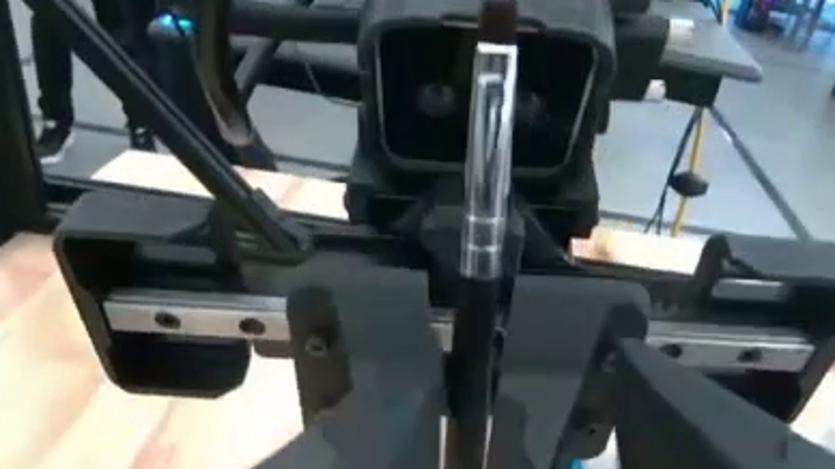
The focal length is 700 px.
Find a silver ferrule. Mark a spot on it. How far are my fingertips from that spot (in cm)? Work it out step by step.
Where the fingertips would meet: at (540, 416), depth: about 10.9 cm
Silver ferrule: at (493, 61), depth: about 8.9 cm
Ahead = object depth - fingertip depth = 8.9 - 10.9 = -2.0 cm
Right of the fingertips: about -0.8 cm
Down from the fingertips: about -4.9 cm
Total distance = sqrt(ahead^2 + right^2 + down^2) = sqrt((-2.0)^2 + (-0.8)^2 + (-4.9)^2) = 5.4 cm
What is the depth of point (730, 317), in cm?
17.2
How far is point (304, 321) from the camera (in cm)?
14.6
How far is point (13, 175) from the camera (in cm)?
54.5
